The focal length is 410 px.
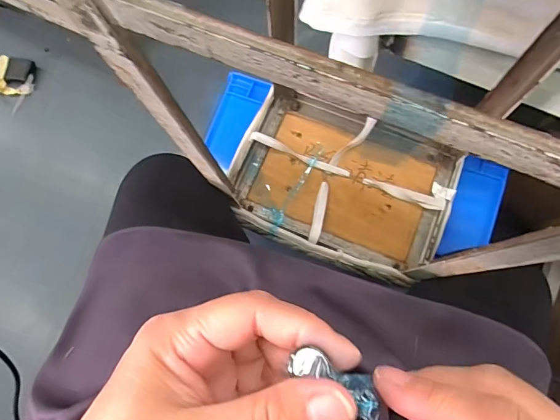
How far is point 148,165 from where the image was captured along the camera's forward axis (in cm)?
54.0

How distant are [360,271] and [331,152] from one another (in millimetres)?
206

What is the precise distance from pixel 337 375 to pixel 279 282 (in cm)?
30.2

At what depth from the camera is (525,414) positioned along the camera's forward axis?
0.129 meters

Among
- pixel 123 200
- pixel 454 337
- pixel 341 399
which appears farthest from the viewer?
pixel 123 200

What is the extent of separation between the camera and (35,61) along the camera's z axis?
3.931ft

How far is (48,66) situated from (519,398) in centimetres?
140.5

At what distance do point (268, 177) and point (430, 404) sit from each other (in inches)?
22.13

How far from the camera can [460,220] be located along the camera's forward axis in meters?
0.712

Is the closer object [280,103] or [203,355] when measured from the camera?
[203,355]

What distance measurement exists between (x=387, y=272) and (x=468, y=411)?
488 millimetres

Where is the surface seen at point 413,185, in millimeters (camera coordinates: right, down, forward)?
(219, -40, 665)

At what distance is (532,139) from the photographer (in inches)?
7.54

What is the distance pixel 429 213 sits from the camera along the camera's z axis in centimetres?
65.1

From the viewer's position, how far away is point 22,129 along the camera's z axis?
1.206 m

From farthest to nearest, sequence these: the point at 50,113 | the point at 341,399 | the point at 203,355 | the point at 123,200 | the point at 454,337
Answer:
1. the point at 50,113
2. the point at 123,200
3. the point at 454,337
4. the point at 203,355
5. the point at 341,399

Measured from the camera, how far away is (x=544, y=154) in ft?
0.549

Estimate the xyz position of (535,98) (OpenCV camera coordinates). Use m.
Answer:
(0.332, -0.144, 0.529)

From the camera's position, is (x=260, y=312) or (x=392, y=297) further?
(x=392, y=297)

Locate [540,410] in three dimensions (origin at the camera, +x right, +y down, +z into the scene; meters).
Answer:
(0.089, 0.068, 0.139)

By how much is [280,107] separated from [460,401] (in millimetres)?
632

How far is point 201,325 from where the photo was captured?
15.8cm
